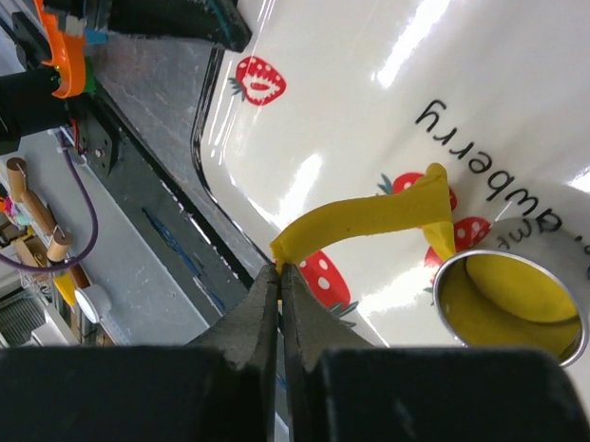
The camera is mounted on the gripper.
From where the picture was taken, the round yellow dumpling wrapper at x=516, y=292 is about 0.203 m away.
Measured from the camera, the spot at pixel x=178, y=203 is 0.399 m away.
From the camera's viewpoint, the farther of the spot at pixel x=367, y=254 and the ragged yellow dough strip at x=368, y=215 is the spot at pixel x=367, y=254.
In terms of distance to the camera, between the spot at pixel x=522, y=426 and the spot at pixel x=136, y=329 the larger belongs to the spot at pixel x=136, y=329.
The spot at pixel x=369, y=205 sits 0.167 m from the camera.
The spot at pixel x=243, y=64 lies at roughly 0.258 m from the camera.
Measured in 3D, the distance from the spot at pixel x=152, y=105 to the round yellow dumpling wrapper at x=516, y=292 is 0.309 m.
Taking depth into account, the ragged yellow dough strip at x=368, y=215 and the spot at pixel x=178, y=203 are 0.274 m apart.
